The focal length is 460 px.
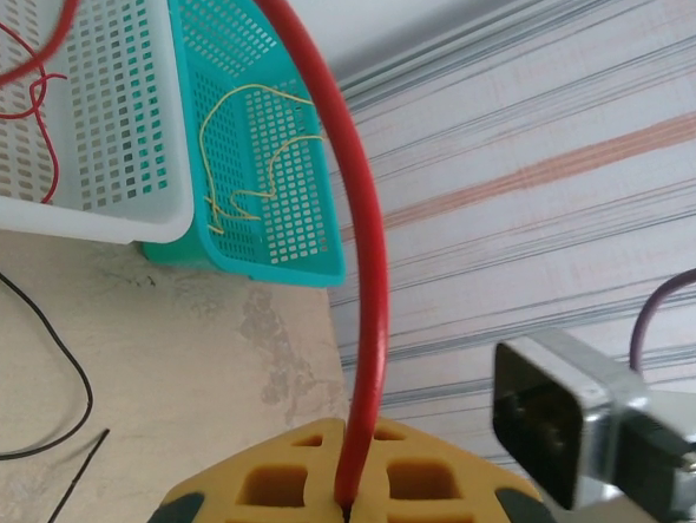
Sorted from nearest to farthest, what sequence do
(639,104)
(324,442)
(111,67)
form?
(324,442) < (111,67) < (639,104)

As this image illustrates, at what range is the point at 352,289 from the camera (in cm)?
82.5

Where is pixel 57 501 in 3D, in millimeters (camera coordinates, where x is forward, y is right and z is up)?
(310, -201, -166)

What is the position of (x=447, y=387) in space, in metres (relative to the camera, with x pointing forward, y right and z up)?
(0.741, 0.161, -0.204)

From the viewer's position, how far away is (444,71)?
787 millimetres

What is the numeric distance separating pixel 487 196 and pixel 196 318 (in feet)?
1.62

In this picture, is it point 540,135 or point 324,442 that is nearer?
point 324,442

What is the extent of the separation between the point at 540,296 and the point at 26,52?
0.68m

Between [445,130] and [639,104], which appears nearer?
[639,104]

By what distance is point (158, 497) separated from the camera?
38.1cm

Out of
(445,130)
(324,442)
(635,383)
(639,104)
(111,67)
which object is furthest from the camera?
(445,130)

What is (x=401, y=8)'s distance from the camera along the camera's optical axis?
765 millimetres

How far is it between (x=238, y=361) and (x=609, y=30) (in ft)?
2.32

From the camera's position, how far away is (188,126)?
0.38m

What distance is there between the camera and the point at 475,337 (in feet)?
2.40

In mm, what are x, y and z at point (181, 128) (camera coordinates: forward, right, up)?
(368, -134, 107)

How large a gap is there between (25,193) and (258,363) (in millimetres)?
306

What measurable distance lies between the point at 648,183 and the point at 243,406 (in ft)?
2.04

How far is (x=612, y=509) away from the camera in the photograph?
0.480 feet

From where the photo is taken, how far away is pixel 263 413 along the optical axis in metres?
0.53

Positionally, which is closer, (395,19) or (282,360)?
(282,360)

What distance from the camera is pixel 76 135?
1.248 ft

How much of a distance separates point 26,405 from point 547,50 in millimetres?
799
